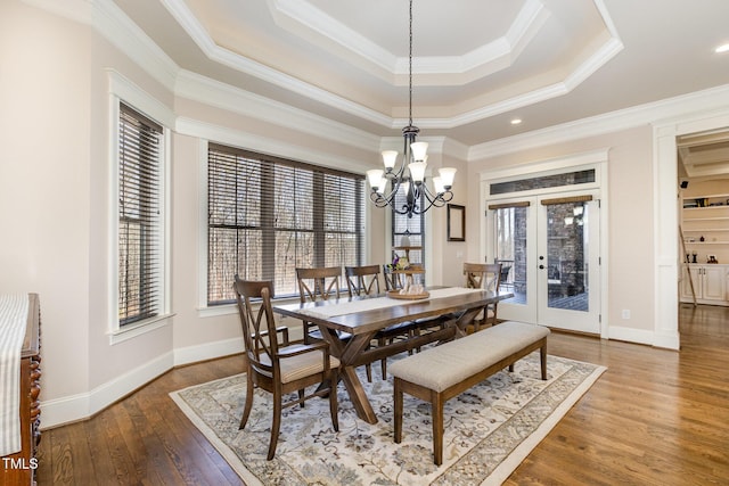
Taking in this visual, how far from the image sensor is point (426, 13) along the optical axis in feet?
10.3

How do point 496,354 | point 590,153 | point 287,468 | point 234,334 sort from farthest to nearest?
1. point 590,153
2. point 234,334
3. point 496,354
4. point 287,468

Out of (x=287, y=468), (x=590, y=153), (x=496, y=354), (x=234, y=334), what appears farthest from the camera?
(x=590, y=153)

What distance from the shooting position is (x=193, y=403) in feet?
8.52

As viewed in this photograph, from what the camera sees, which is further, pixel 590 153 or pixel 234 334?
pixel 590 153

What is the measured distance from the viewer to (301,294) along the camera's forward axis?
10.3 ft

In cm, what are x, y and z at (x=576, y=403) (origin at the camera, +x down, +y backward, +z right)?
(123, -261, 163)

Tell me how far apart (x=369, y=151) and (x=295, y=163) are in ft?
4.45

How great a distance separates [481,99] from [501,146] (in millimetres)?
1171

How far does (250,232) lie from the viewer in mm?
3881

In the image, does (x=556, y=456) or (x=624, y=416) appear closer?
(x=556, y=456)

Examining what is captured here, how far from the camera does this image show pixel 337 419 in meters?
2.27

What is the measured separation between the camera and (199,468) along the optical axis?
6.08 ft

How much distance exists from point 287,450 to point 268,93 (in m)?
3.41

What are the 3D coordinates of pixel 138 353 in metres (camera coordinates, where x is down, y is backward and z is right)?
(0.93, -2.88, -1.91)

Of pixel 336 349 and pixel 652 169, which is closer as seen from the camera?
pixel 336 349

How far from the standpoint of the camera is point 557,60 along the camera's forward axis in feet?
12.0

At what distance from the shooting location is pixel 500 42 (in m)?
3.61

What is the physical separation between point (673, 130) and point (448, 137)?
8.63 ft

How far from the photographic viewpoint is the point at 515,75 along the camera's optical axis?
3939 mm

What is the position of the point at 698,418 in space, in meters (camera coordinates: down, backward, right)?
(1.22, -2.37, 2.32)

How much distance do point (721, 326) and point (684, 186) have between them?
10.7ft

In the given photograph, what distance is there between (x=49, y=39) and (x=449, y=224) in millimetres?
4730
